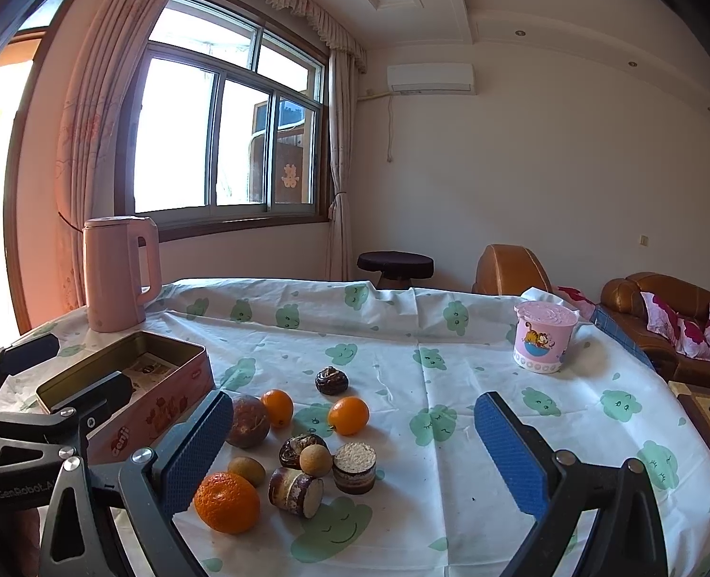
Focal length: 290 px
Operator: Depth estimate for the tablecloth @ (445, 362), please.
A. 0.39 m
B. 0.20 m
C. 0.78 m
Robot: A.
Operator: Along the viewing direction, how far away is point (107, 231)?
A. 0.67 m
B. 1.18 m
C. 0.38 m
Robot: C.
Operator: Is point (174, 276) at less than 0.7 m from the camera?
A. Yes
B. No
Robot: B.
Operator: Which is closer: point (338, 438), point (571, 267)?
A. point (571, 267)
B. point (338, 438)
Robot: B.
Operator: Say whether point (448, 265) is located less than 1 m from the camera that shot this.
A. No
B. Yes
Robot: A.
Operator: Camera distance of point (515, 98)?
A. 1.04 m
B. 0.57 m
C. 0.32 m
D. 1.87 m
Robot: D.
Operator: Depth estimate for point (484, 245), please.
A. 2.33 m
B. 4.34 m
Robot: A.
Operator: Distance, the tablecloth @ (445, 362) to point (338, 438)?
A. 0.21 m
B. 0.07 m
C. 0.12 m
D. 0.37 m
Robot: A.
